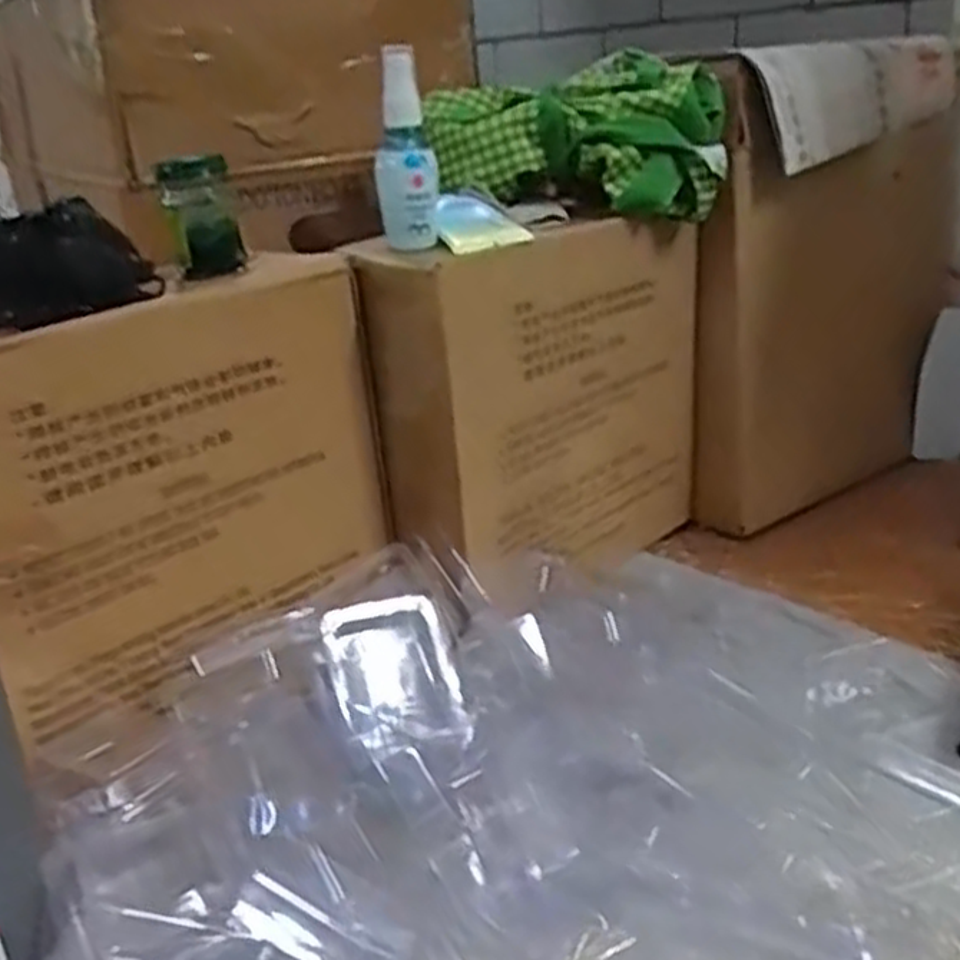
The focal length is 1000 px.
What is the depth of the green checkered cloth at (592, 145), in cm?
74.1
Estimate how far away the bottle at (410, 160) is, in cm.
61.4
